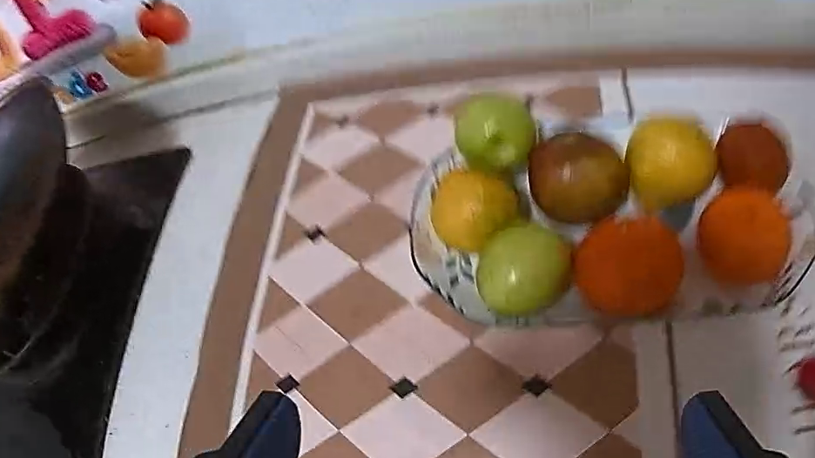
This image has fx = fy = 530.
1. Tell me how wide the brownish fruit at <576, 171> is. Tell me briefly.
The estimated width of the brownish fruit at <576, 171> is 2.5 inches.
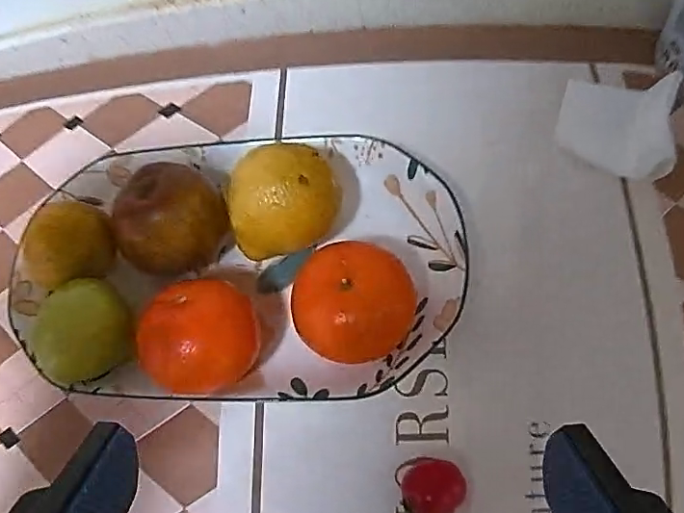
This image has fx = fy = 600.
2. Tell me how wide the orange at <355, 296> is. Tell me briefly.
The estimated width of the orange at <355, 296> is 2.4 inches.
